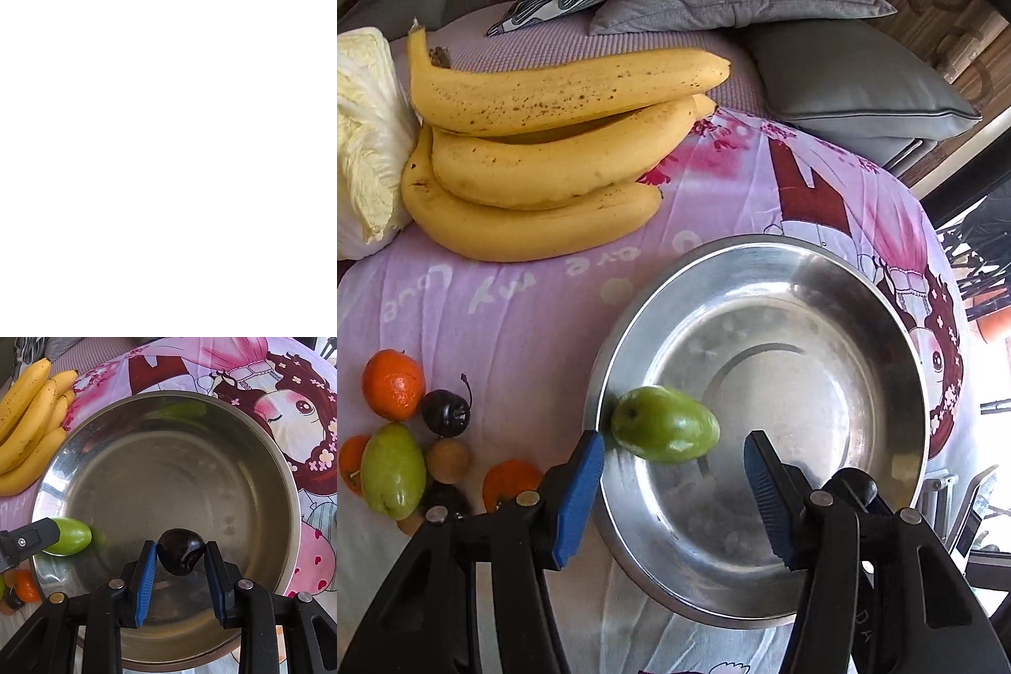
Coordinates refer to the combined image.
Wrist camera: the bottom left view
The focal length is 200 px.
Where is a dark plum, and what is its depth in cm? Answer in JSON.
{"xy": [182, 550], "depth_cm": 10.5}
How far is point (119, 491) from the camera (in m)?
0.18
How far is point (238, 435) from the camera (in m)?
0.15
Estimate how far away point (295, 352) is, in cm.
19.9
